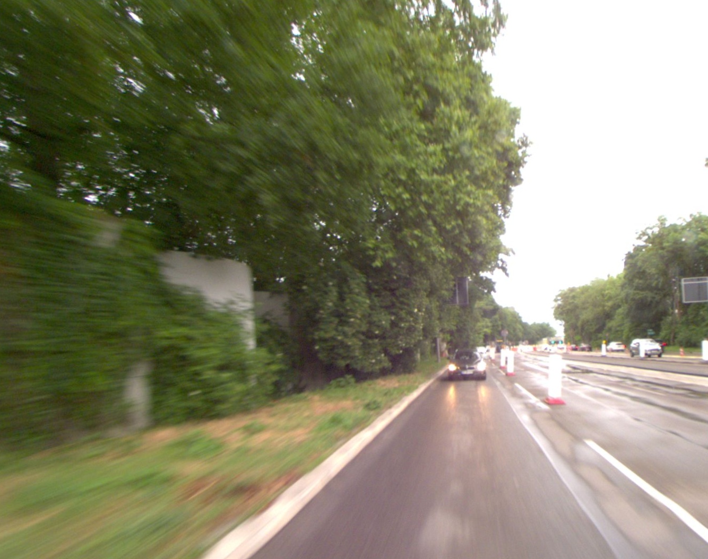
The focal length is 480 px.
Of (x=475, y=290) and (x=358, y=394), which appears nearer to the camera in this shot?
(x=358, y=394)

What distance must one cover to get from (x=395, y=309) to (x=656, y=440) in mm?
13903

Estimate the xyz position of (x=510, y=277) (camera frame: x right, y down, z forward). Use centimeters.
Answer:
(2548, -58, 7490)

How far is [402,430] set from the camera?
954 cm

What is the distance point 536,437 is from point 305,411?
19.5ft

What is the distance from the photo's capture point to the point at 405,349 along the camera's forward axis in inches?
801

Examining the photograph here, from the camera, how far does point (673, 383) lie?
15764mm

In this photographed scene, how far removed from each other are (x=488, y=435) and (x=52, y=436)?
7.22 metres

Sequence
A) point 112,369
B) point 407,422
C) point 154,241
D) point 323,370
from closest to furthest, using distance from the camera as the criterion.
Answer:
1. point 112,369
2. point 407,422
3. point 154,241
4. point 323,370

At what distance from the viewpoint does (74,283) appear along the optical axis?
30.8ft

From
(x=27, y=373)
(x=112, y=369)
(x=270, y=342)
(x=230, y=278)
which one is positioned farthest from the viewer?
(x=270, y=342)

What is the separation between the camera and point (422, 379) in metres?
21.0

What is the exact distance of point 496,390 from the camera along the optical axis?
17515 millimetres

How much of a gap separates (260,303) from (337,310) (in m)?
4.07

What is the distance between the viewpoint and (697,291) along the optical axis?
4122cm

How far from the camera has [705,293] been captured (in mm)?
40888

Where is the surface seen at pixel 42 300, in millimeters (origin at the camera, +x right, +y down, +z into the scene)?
(-4709, 426, 8992)

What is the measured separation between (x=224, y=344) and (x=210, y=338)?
35 cm

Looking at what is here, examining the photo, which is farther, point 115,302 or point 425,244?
point 425,244

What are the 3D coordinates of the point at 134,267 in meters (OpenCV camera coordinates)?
(-4.00, -0.14, 10.65)

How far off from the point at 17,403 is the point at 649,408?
40.9 feet

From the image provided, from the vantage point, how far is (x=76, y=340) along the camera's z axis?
9.23m

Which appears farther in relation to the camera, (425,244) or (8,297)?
(425,244)
